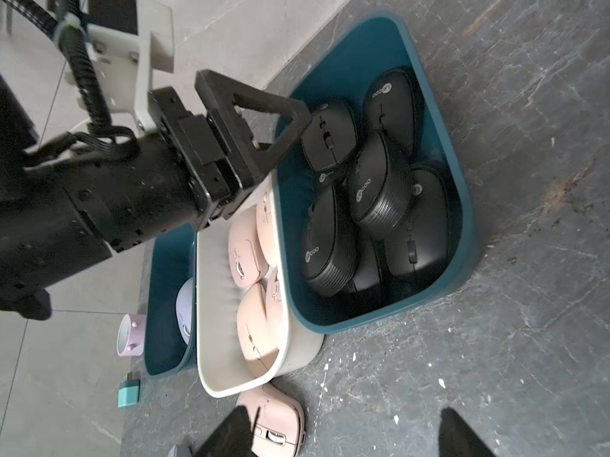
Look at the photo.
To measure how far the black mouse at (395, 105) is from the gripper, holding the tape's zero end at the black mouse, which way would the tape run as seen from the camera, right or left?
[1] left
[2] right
[1]
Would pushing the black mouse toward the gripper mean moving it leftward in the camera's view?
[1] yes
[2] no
[1]
